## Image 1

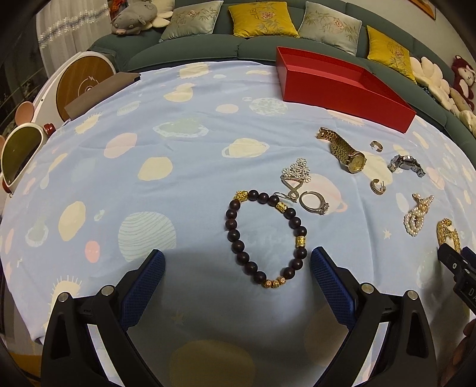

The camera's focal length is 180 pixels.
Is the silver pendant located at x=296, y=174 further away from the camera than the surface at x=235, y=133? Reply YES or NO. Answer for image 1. NO
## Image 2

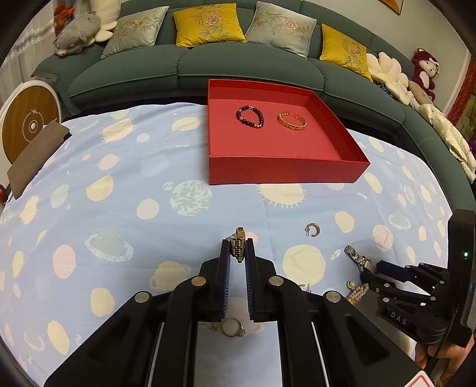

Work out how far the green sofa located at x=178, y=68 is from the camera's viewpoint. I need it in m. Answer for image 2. 0.645 m
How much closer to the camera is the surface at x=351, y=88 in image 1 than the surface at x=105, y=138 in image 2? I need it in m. 0.073 m
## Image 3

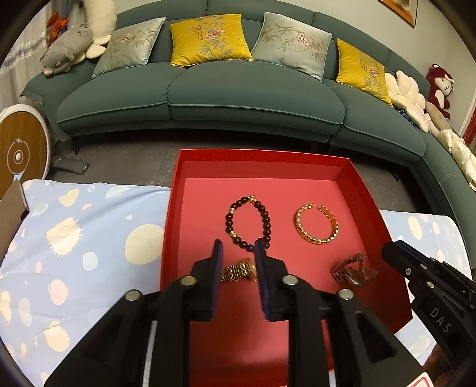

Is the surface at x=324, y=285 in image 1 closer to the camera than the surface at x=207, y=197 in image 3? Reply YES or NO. YES
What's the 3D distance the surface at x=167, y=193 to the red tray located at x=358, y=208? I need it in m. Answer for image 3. 0.261 m
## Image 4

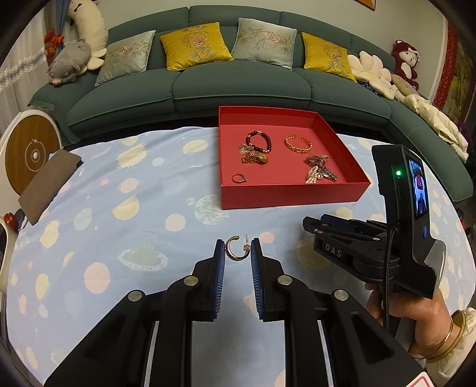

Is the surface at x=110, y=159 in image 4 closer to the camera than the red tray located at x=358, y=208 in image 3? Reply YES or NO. NO
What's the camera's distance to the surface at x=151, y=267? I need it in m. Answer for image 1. 0.092 m
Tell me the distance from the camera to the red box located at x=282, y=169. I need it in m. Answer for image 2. 0.221 m
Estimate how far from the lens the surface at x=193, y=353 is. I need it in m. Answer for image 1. 0.079 m
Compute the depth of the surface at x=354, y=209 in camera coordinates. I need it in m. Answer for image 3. 0.230 m
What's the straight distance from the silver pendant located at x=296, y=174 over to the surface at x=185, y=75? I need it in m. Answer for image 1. 0.323 m
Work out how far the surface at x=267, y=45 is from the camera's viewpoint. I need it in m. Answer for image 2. 0.831 m
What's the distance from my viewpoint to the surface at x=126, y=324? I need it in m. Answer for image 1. 0.054 m
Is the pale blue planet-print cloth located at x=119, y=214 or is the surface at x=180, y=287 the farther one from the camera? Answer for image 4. The pale blue planet-print cloth located at x=119, y=214
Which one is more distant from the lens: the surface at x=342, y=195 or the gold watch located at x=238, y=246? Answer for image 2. The surface at x=342, y=195
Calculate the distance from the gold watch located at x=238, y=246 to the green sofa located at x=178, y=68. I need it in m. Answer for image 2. 0.861 m
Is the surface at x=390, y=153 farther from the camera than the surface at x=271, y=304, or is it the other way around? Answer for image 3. The surface at x=390, y=153
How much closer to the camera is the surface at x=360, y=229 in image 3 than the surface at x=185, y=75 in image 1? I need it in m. 0.091 m
